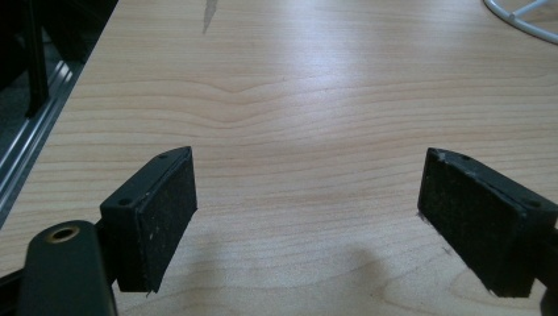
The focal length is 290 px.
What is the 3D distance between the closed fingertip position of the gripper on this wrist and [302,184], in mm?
26

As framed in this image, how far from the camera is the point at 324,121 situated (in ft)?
0.530

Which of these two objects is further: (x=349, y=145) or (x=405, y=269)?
(x=349, y=145)

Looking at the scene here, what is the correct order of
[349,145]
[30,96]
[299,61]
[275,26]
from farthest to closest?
1. [30,96]
2. [275,26]
3. [299,61]
4. [349,145]

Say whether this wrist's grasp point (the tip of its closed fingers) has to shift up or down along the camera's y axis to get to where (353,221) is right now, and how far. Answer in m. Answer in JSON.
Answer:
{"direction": "down", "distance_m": 0.026}

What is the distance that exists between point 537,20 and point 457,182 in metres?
0.277

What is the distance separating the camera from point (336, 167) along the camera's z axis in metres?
0.143

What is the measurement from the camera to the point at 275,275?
0.110 metres

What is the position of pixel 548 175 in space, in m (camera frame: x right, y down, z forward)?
(0.139, 0.009, 0.147)

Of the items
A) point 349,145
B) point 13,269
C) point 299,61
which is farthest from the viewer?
point 299,61

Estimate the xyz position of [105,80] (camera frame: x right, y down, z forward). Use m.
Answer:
(-0.105, -0.047, 0.172)

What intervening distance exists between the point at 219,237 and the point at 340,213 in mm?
54

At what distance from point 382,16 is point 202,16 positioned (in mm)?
149

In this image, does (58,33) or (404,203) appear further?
(58,33)

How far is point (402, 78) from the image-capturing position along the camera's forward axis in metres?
0.190

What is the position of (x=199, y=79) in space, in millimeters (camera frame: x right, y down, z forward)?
(-50, -49, 177)

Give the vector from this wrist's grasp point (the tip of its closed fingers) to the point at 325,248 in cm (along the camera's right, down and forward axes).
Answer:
(0.9, 3.5, 0.6)

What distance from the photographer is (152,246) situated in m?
0.068

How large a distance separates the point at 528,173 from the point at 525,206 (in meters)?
0.114

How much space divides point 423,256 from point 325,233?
4.1cm

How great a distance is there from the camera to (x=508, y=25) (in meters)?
0.243

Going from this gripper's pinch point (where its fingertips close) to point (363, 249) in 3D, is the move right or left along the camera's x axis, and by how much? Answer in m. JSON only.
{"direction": "right", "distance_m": 0.025}

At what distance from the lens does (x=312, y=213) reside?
0.127 metres

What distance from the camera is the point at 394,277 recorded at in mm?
112

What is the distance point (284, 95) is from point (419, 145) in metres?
0.081

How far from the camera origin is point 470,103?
0.585ft

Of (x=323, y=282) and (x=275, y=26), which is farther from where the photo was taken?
(x=275, y=26)
